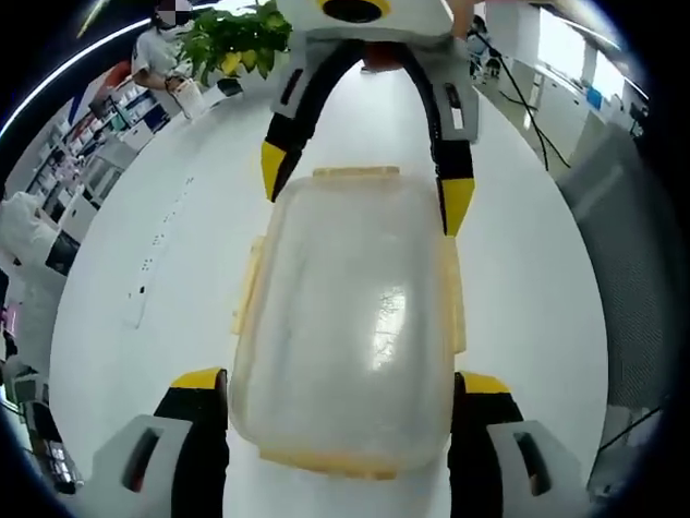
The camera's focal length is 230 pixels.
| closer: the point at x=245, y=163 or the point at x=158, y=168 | point at x=245, y=163 |
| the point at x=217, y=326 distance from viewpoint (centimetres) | 19 |
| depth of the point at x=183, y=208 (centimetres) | 28 |
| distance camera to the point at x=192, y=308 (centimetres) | 20 |
